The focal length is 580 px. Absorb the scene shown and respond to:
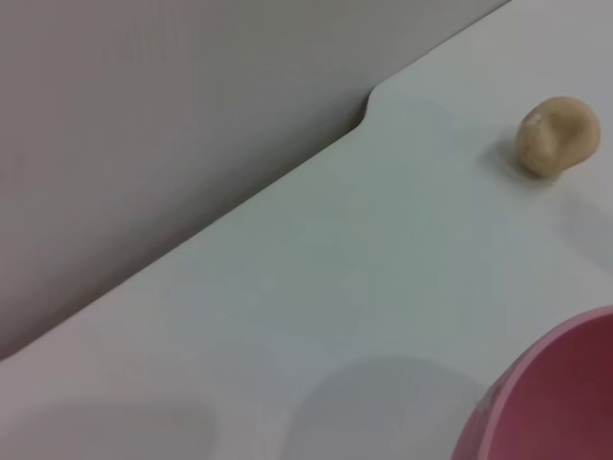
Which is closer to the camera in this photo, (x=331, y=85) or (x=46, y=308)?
(x=46, y=308)

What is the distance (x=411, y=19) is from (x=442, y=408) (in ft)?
1.046

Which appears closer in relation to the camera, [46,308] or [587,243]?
[46,308]

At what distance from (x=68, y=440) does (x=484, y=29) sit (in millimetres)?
519

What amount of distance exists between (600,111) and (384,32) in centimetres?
21.3

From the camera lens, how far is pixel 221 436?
31.1 centimetres

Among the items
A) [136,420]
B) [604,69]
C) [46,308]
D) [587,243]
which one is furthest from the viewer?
[604,69]

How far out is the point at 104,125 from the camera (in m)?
0.308

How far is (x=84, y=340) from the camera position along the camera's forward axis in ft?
1.106

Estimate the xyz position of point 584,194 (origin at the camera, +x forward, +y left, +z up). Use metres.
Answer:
(0.456, -0.220, 0.030)

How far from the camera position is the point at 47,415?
30.9 cm

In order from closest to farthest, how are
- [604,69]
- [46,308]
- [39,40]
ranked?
[39,40], [46,308], [604,69]

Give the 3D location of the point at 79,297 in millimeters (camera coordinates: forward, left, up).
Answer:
(381, 142, -42)

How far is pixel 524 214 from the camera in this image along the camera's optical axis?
0.436 metres

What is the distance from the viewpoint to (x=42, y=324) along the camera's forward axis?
36.9 cm

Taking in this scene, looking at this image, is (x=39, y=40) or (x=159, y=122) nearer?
(x=39, y=40)

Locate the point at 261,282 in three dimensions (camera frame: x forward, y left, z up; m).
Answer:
(0.374, 0.024, -0.032)

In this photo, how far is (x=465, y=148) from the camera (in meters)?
0.475

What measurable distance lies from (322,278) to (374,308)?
3.9 cm

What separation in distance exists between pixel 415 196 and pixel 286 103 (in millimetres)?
117

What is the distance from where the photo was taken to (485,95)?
1.711ft

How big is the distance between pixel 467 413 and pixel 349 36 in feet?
0.896

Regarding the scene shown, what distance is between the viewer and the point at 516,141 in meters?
0.456
